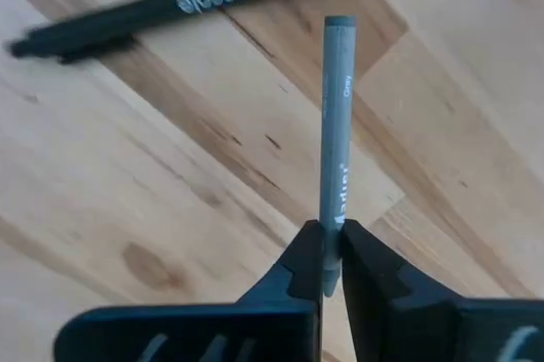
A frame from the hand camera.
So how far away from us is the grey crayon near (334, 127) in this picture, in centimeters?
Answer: 9.0 centimeters
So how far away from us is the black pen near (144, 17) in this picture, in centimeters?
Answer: 11.4 centimeters
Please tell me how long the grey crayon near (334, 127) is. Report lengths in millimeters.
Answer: 77 millimeters
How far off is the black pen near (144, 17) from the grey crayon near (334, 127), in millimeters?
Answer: 79 millimeters
